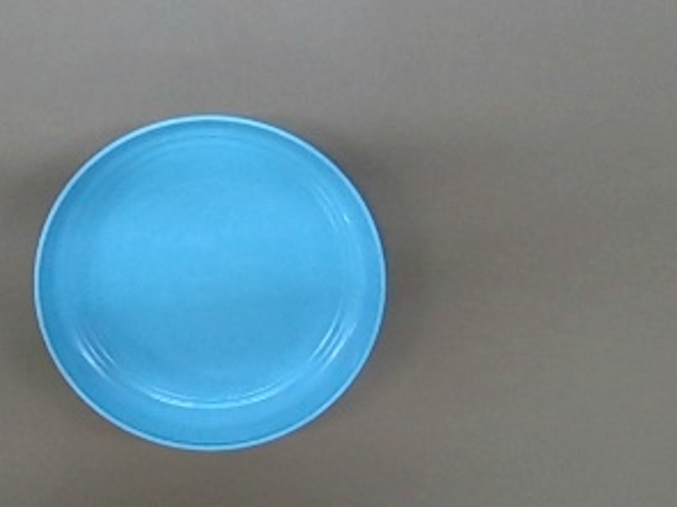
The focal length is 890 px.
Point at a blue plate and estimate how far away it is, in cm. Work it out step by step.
Position in the image: (212, 281)
Endpoints: (35, 283), (384, 283)
Size in the image = 384 − 35 = 349 px
Real size ≈ 19.6 cm
Distance = focal length × real size ÷ size in the image = 890 × 19.6 ÷ 349 = 50.0 cm
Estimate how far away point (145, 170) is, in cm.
50.2
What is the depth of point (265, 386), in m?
0.531
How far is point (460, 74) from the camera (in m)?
0.499
